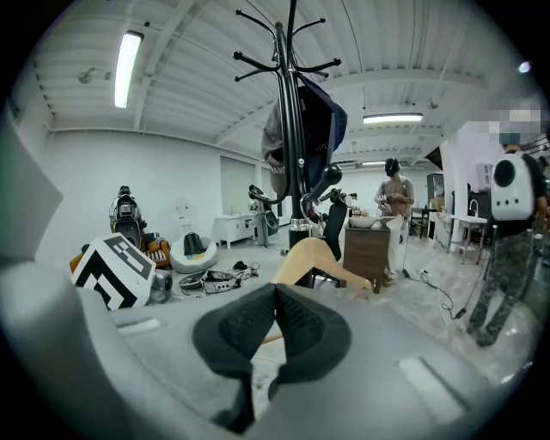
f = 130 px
What's the 3D distance the stand at (294, 147) to the surface at (248, 128)? Answer in a sentence. -> I'd say 3.27 metres.
Pick the nearer of the surface at (180, 212) and the surface at (204, 155). Answer in a sentence. -> The surface at (180, 212) is in front.
